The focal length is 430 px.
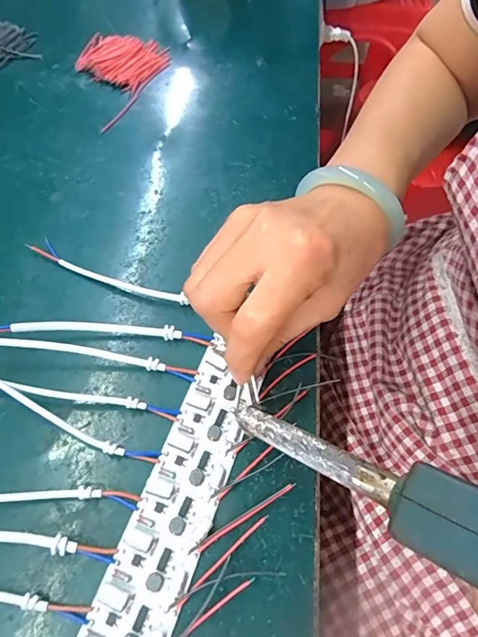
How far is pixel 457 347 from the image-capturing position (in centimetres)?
29.8

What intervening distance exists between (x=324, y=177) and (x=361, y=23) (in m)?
1.047

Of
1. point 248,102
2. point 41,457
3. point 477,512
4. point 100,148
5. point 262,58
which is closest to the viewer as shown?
point 477,512

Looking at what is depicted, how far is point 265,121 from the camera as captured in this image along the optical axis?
0.374 m

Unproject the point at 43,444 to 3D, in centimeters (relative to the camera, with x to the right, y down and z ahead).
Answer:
(-10.4, 6.7, 22.9)

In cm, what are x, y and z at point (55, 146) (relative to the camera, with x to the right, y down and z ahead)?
(-14.8, -13.9, 34.9)

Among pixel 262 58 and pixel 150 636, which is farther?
pixel 262 58

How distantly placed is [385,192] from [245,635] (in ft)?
0.769

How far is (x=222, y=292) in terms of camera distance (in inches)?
8.20

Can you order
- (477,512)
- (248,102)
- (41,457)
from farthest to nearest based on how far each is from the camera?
(248,102) → (41,457) → (477,512)

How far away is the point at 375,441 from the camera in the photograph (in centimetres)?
34.8

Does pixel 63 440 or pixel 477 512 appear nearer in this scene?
pixel 477 512

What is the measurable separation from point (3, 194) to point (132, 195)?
9.5 cm

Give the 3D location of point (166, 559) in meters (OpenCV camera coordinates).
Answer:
(-0.034, 0.113, 0.202)

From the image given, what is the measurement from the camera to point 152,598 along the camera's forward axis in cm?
19.5

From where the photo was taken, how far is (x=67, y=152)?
34.4 cm

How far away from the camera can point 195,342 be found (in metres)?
0.263

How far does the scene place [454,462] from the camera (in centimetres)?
29.1

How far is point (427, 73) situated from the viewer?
31.6 cm

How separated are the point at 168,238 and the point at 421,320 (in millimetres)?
197

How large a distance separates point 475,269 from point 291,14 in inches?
15.40

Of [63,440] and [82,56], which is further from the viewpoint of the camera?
[82,56]

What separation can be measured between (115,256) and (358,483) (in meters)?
0.210
